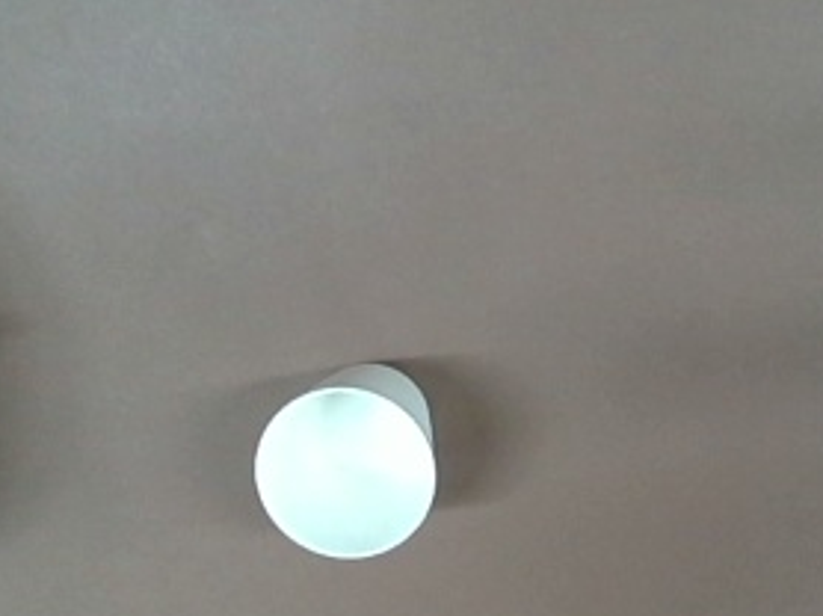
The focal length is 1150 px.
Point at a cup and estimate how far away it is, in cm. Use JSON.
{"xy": [344, 457], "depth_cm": 47.6}
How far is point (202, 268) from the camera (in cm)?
54.9
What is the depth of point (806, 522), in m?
0.573
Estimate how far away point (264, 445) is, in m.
0.477
